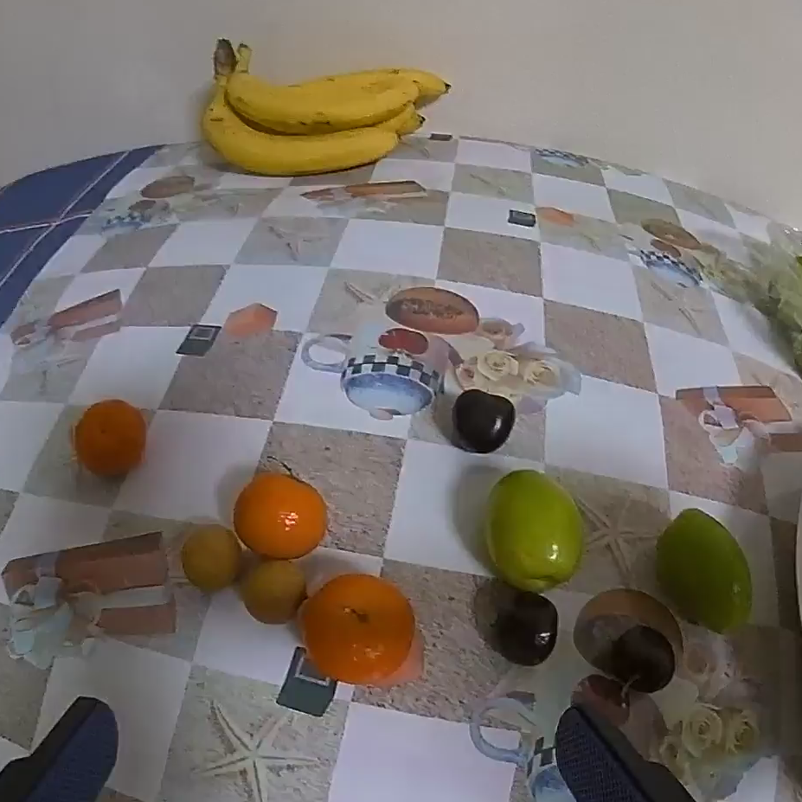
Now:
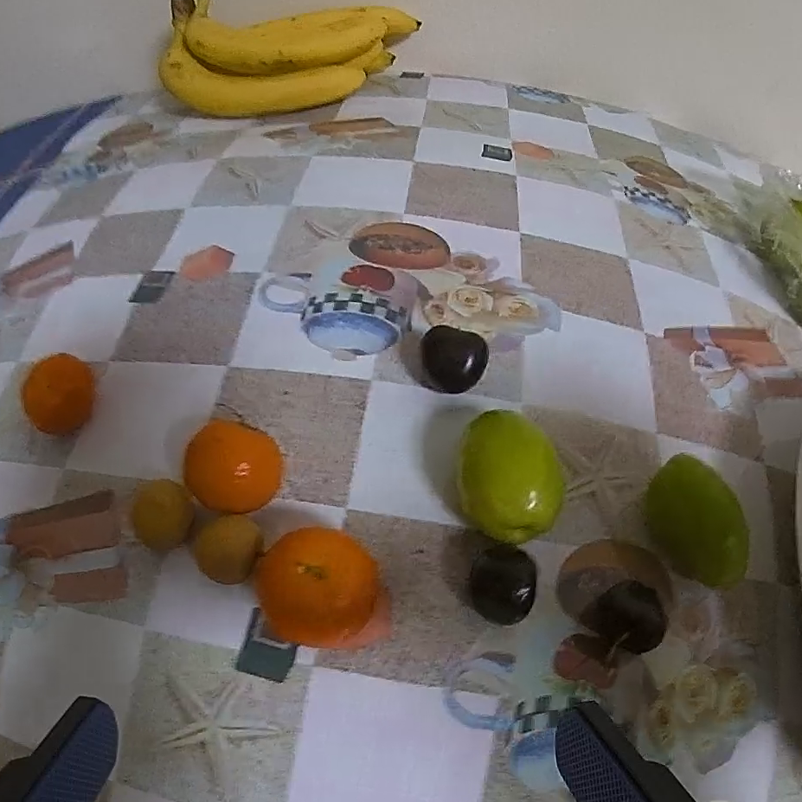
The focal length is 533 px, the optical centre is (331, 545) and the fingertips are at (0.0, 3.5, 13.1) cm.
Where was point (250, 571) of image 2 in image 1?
[294, 613]
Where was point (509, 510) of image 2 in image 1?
[532, 561]
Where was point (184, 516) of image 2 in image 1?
[234, 561]
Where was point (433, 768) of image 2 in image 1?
[459, 798]
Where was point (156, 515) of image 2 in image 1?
[206, 558]
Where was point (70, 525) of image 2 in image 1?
[119, 563]
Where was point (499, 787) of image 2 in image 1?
out of view
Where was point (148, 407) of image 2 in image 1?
[197, 455]
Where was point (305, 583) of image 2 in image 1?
[348, 624]
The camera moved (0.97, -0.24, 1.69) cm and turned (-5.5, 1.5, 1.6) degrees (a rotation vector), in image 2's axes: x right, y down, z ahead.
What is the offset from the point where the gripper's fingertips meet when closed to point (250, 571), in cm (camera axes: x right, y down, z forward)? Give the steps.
Same point in image 1: (294, 613)
Lens distortion: small
Corrected for the turn = (294, 613) rotated by (5.5, -1.5, -1.6) degrees = (281, 563)
Disparity in x = 281 - 250 = 31 px
Pixels from centre = 281 - 331 = -50 px
Depth = (focal length * move right - pixels from centre * move ahead) / disparity = (533 * 0.97 - (-50) * 1.69) / 31 = (517.01 - (-84.5)) / 31 = 601.51 / 31 = 19.4 cm
Right of the camera = (x - centre x) * depth / focal length = (250 - 331) * 19.4 / 533 = -2.9 cm
Down from the camera = (y - centre y) * depth / focal length = (571 - 545) * 19.4 / 533 = 0.9 cm
Offset = (right, down, depth) - fingertips = (-2.9, 0.9, 19.4) - (0.0, 3.5, 13.1) = (-2.9, -2.6, 6.3) cm
Between the fingers? no
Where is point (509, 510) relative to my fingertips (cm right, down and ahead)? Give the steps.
Same point in image 1: (532, 561)
Lens distortion: small
Corrected for the turn = (532, 561) rotated by (5.5, -1.5, -1.6) degrees = (516, 504)
Disparity in x = 516 - 509 = 7 px, too small to triangulate
Depth by eye ~ 16.8 cm
Right of the camera ~ 5.8 cm
Down from the camera ~ -1.1 cm
Offset = (right, down, depth) - fingertips = (5.8, -1.1, 16.8) - (0.0, 3.5, 13.1) = (5.8, -4.6, 3.7) cm
Between the fingers? no
